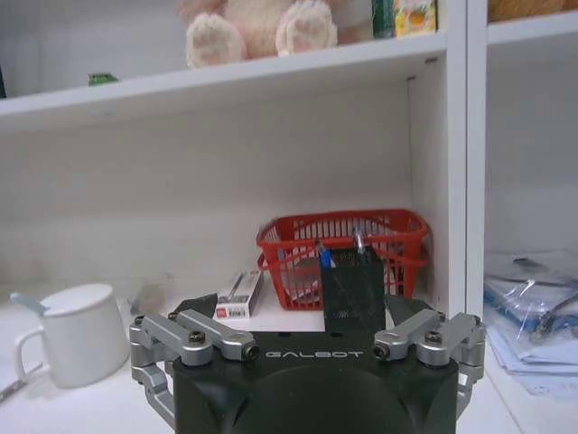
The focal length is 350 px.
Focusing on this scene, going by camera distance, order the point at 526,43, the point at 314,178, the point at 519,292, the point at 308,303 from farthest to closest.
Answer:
the point at 314,178, the point at 308,303, the point at 519,292, the point at 526,43

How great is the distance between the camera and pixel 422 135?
51.1 centimetres

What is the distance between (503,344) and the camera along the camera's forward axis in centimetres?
39.0

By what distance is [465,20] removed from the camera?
352 millimetres

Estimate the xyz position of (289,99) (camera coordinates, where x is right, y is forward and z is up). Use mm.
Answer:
(8, 619, 212)

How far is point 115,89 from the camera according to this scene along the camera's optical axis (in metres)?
0.427

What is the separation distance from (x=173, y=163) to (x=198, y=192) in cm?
7.3

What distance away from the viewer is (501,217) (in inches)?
24.19

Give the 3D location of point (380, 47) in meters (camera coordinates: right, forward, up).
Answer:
(0.100, 0.368, 0.181)

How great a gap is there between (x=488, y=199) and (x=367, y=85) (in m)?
0.289

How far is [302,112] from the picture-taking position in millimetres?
628

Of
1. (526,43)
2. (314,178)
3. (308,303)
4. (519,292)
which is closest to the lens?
(526,43)

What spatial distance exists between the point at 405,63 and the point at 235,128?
334 mm

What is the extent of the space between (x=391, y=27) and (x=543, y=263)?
43.0cm

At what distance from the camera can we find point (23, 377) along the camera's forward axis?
1.259ft

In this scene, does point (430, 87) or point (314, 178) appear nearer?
point (430, 87)

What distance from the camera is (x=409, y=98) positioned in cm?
58.8

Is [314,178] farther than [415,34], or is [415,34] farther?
[314,178]

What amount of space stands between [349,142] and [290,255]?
0.815 ft

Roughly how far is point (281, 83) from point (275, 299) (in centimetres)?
33.6

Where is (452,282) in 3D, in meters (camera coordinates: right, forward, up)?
(0.198, 0.416, -0.074)

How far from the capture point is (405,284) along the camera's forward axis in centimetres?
49.9

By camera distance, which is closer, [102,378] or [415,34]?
[415,34]
